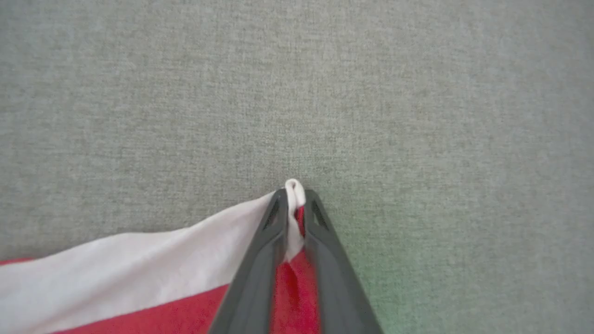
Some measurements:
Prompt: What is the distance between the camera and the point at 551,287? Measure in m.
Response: 0.098m, roughly.

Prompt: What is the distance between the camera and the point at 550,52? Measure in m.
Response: 0.119m, roughly.

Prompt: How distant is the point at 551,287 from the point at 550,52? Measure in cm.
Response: Somewhere around 12.6cm.

